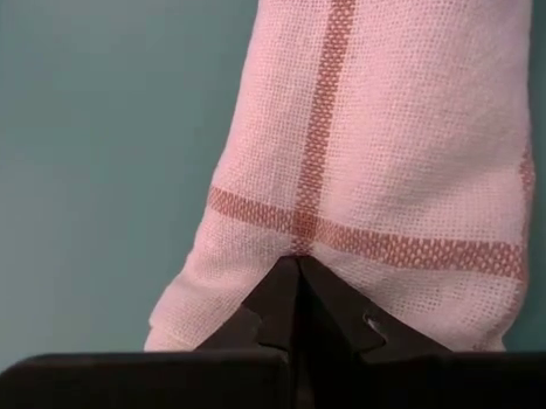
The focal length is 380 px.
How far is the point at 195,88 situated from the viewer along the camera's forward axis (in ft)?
0.485

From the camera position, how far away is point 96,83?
7.02 inches

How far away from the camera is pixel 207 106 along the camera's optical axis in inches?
5.65

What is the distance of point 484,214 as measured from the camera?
0.090 m

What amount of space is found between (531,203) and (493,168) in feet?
0.037

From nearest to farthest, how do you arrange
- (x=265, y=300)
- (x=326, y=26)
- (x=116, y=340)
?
(x=265, y=300) < (x=326, y=26) < (x=116, y=340)

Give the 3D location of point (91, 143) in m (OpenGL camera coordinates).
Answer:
(-0.085, 0.029, -0.174)

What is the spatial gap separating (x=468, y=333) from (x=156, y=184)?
0.118 metres

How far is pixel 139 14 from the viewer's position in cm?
17.0

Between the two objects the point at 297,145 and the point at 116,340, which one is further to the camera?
the point at 116,340

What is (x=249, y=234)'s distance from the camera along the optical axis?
0.345 ft

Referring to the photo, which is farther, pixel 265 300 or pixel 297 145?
pixel 297 145

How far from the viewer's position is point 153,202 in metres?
0.150

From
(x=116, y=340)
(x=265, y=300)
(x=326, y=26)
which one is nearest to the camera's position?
(x=265, y=300)

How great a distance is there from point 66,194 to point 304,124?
5.14 inches

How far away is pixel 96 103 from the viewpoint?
0.578 ft

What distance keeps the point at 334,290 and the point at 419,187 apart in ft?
0.111

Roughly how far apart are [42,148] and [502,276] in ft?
0.679

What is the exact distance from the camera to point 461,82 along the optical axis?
0.092 metres

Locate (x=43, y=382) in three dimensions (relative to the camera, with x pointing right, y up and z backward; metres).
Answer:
(-0.022, -0.017, -0.035)

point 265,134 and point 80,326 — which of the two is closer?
point 265,134

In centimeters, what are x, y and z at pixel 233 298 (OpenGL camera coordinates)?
(-1.1, -2.6, -10.4)
